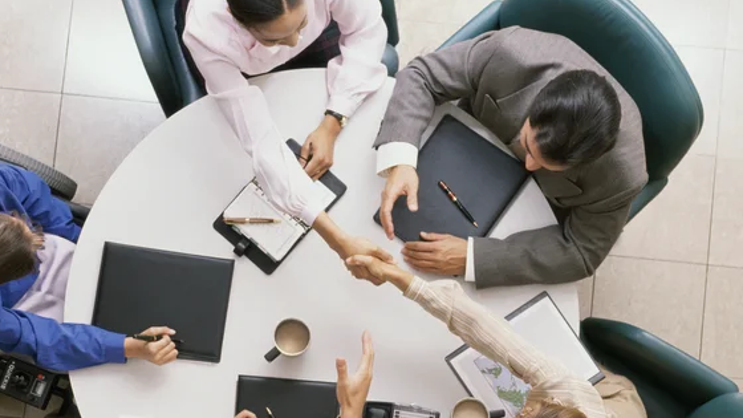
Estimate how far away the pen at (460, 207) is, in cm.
207.2
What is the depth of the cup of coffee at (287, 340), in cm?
198.4
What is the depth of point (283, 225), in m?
2.045
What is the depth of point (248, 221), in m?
2.041
